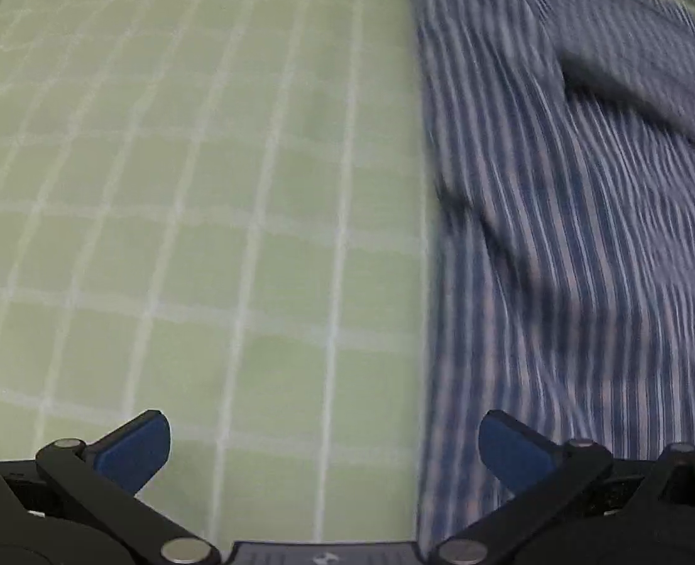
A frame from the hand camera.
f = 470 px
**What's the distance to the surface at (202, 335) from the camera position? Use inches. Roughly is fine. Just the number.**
8

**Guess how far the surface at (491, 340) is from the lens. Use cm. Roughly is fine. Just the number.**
20

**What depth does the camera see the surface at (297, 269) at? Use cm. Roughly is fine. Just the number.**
21

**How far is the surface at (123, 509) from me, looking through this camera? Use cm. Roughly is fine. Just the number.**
7

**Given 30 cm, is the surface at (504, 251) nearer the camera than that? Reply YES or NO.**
YES

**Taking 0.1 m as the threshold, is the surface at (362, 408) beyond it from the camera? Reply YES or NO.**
YES

